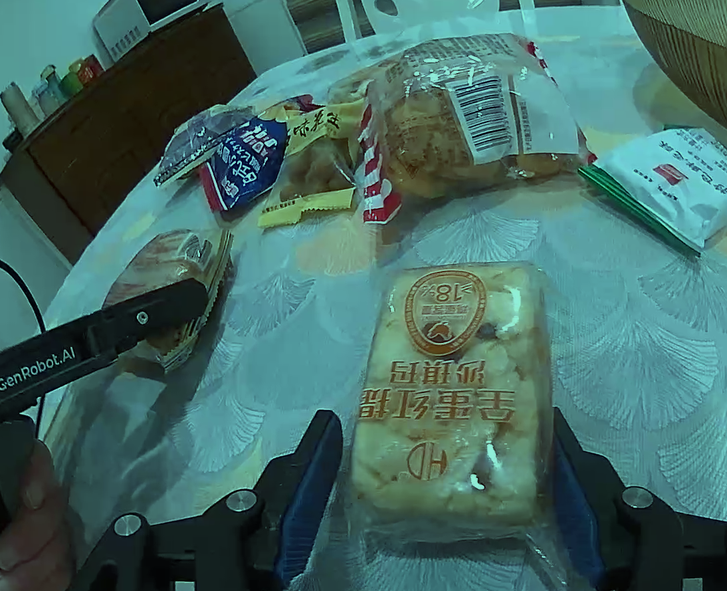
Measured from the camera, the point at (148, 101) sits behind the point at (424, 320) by 108.1 centimeters.
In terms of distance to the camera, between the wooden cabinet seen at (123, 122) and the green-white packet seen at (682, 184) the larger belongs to the wooden cabinet.
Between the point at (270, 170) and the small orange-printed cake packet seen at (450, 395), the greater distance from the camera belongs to the point at (270, 170).
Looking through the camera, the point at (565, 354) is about 11.9 centimeters away.
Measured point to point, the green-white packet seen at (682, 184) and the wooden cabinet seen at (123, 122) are 146.3 centimeters apart.
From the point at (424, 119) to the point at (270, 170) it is 13.4 centimeters.
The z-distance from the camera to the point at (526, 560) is 8.5 centimeters.
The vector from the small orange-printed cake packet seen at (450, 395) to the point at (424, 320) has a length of 2.2 centimeters.
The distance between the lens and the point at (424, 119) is 16.4 centimeters.
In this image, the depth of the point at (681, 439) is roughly 8.5 centimeters.
